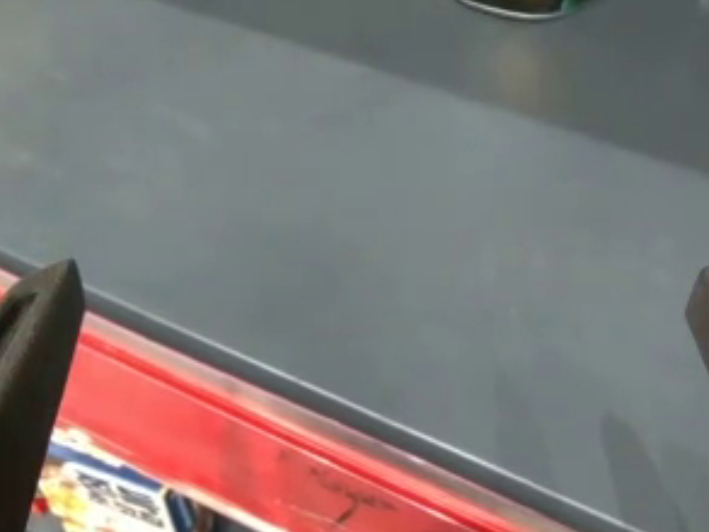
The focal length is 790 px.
**Question:** For the point at (x=567, y=252) and the point at (x=194, y=114), which is farther from the camera?
**Answer:** the point at (x=194, y=114)

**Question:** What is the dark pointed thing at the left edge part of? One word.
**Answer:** gripper

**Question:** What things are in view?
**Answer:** grey surface, red panel, printed packaging, can-like object, gripper fingers

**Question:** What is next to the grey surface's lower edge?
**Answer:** a red panel

**Question:** how much farther is the point at (x=281, y=15) compared to the point at (x=156, y=221)
Use millimeters.
**Answer:** 83 millimeters

**Question:** Measure the point at (x=630, y=339) to the point at (x=281, y=15), straight line. Use millimeters.
**Answer:** 209 millimeters

**Question:** Compare the point at (x=281, y=349) with the point at (x=66, y=189): which one is closer to the camera?
**Answer:** the point at (x=281, y=349)

